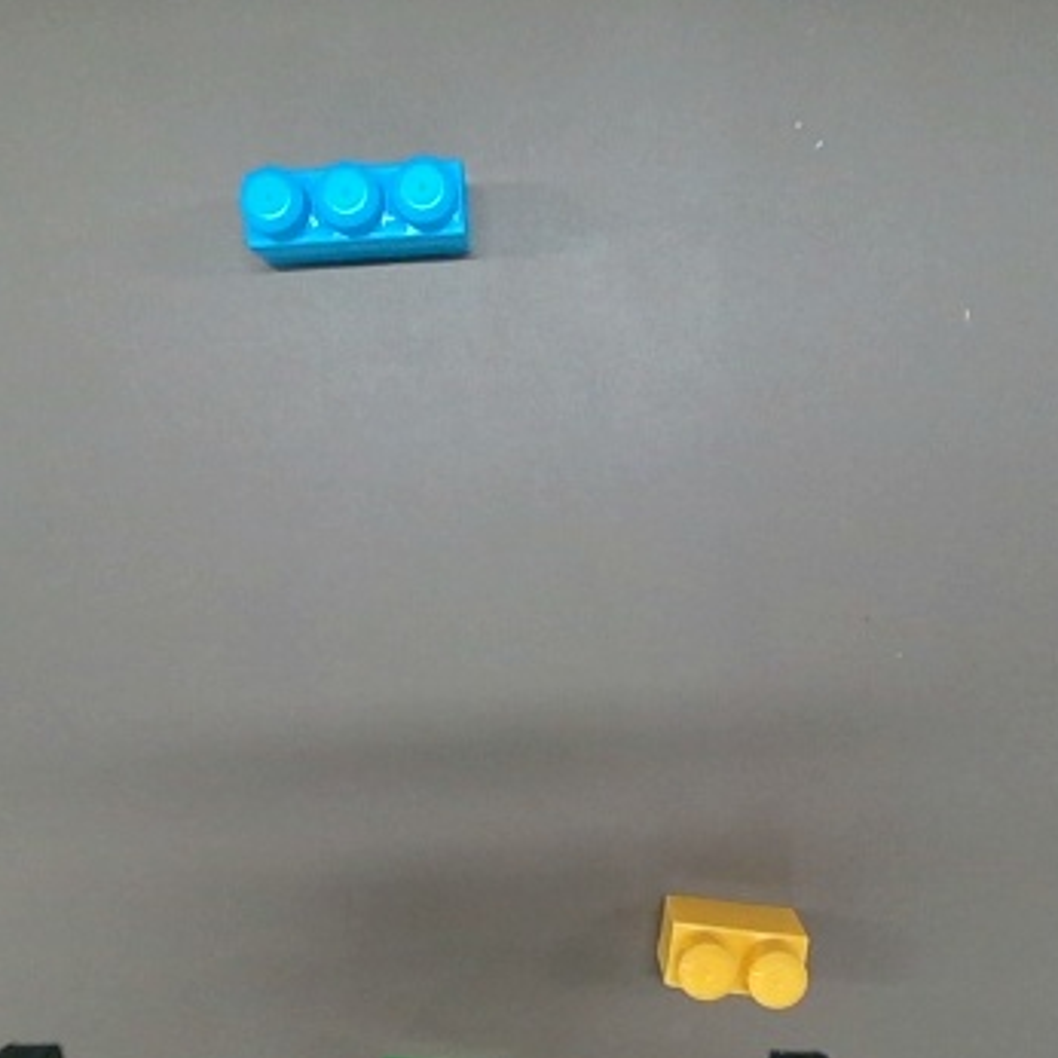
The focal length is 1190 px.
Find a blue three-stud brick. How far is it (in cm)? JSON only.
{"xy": [353, 209], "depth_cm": 47.9}
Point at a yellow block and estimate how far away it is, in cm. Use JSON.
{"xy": [720, 949], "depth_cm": 52.6}
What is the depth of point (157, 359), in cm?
54.2
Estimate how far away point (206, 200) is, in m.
0.532
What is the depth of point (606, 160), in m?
0.526
